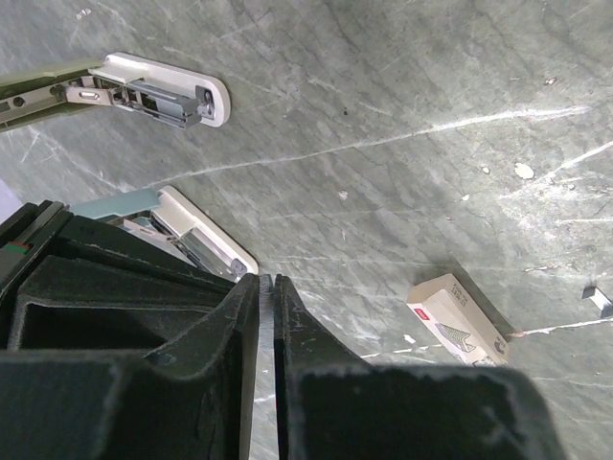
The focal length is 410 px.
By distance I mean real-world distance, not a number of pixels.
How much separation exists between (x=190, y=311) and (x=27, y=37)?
333 millimetres

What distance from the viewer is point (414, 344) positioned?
0.282m

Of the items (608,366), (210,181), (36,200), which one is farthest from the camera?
(36,200)

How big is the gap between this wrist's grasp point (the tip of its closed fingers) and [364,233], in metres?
0.114

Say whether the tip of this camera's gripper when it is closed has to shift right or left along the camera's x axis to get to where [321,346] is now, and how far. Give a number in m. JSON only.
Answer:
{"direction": "right", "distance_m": 0.017}

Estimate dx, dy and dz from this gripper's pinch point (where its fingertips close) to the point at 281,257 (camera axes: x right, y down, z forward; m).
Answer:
(-0.005, 0.002, 0.160)

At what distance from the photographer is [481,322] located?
22.8 cm

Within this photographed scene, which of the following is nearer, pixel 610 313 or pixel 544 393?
pixel 610 313

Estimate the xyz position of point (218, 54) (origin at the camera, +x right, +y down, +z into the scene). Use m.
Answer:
(-0.050, -0.101, 0.234)

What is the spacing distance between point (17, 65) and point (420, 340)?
418mm

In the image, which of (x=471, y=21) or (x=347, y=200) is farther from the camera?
(x=347, y=200)

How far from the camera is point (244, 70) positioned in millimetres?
231

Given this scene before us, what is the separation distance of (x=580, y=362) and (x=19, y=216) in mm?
268

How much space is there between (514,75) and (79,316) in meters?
0.180

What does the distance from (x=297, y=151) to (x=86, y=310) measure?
15.2 centimetres

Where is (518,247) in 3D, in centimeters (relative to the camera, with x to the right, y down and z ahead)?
(10.1, 0.8, 20.3)

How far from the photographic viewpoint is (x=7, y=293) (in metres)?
0.110

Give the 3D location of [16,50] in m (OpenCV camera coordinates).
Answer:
(-0.257, -0.160, 0.351)

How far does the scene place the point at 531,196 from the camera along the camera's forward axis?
0.612 feet

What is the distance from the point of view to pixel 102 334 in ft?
0.437

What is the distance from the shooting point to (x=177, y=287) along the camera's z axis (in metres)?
0.142

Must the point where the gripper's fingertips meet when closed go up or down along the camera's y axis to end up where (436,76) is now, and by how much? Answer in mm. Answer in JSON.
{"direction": "up", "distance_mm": 84}

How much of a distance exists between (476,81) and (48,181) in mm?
481

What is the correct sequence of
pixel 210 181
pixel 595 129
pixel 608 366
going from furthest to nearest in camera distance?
pixel 210 181 > pixel 608 366 > pixel 595 129

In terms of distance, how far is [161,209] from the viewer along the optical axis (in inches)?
12.57

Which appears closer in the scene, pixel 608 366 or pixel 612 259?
pixel 612 259

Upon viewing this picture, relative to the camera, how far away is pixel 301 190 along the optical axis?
0.850ft
